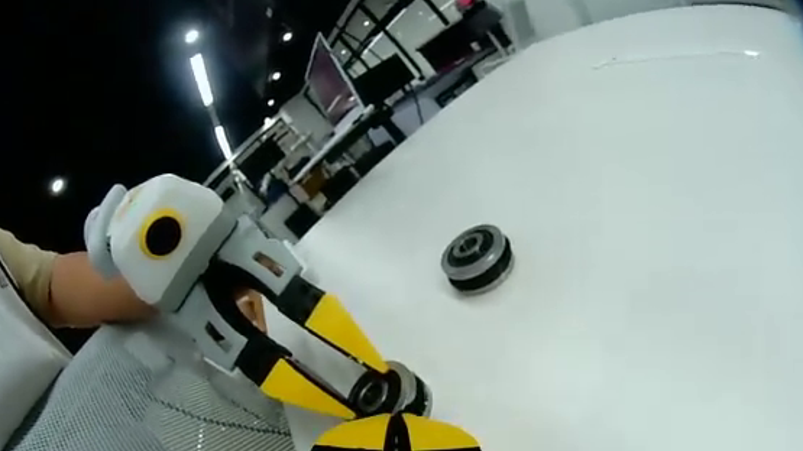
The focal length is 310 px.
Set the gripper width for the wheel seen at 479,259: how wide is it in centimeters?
4.1
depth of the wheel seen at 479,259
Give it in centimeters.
16.3
